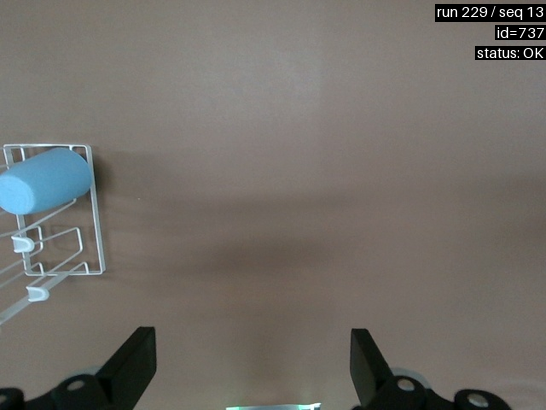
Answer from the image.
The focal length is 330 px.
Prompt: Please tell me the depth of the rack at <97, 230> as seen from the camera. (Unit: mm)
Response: It's 576mm away.

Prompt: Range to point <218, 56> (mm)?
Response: Close to 515mm.

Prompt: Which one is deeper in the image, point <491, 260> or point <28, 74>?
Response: The farther one is point <491, 260>.

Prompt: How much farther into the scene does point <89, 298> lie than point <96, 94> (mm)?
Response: Point <89, 298> is farther by 89mm.

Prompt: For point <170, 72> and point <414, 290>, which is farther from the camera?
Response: Point <414, 290> is further.

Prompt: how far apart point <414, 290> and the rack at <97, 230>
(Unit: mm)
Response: 594mm

